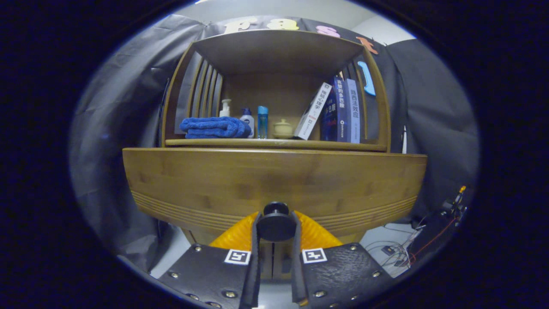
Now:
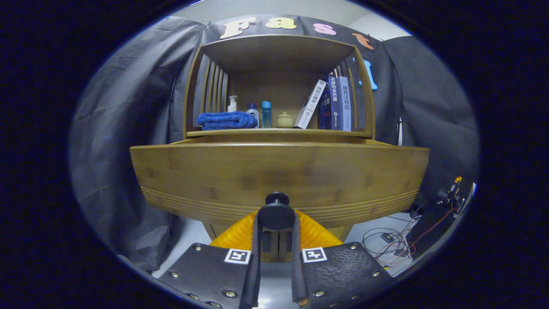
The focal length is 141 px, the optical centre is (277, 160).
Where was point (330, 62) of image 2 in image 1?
[336, 63]
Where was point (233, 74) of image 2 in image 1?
[229, 75]
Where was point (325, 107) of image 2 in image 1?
[329, 114]
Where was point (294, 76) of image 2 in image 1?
[296, 80]
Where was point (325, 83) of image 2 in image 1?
[330, 87]
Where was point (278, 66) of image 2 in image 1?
[277, 67]
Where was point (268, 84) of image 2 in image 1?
[266, 87]
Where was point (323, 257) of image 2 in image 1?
on the gripper
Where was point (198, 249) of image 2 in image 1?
on the gripper
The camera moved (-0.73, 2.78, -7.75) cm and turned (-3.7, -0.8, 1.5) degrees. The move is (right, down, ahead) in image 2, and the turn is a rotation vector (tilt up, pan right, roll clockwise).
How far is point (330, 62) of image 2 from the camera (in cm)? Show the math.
Match in image 1: (336, 63)
Lens distortion: too large to triangulate
Depth by eye ≈ 44.6 cm
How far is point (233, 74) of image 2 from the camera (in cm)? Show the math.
Match in image 1: (229, 75)
Lens distortion: too large to triangulate
Depth by eye ≈ 59.8 cm
